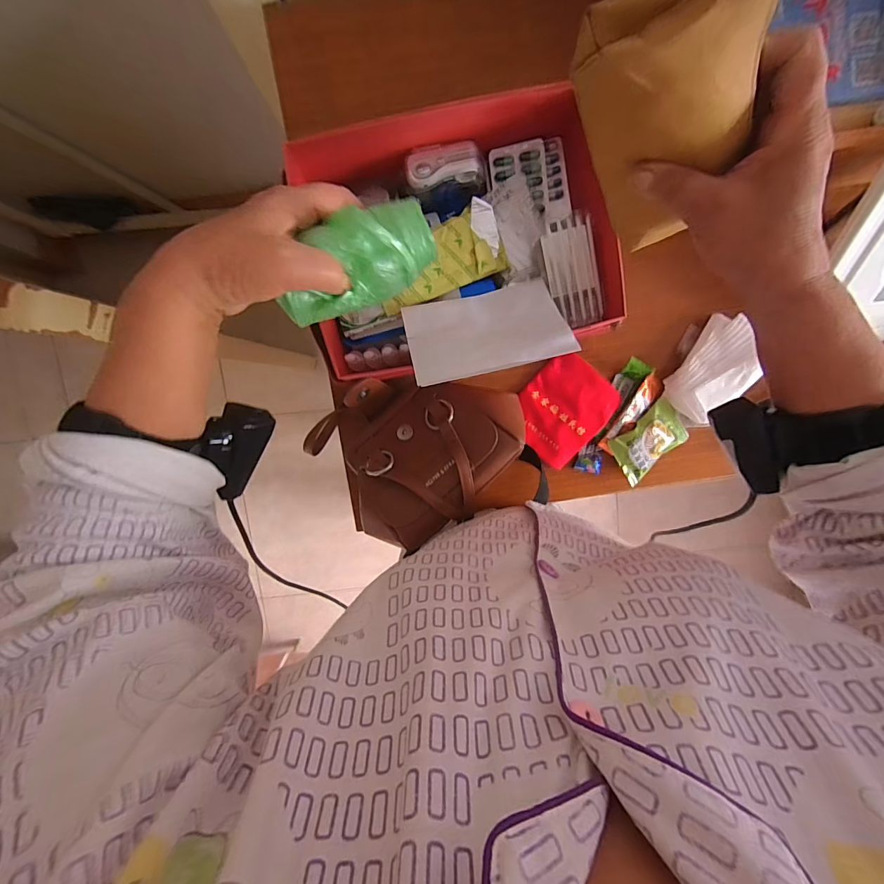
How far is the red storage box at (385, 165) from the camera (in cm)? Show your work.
Edge pixels: (318, 326), (622, 260)
Real size ≈ 31.0 cm
Apparent size = √((622 - 318)² + (326 - 260)²) = 311 px
Focal length ≈ 400 px
Depth = focal length × real size / apparent size = 400 × 31.0 / 311 = 39.9 cm
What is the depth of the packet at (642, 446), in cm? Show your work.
Edge pixels: (618, 466), (678, 414)
Real size ≈ 9.4 cm
Apparent size = √((678 - 618)² + (466 - 414)²) = 79 px
Depth = focal length × real size / apparent size = 400 × 9.4 / 79 = 47.6 cm
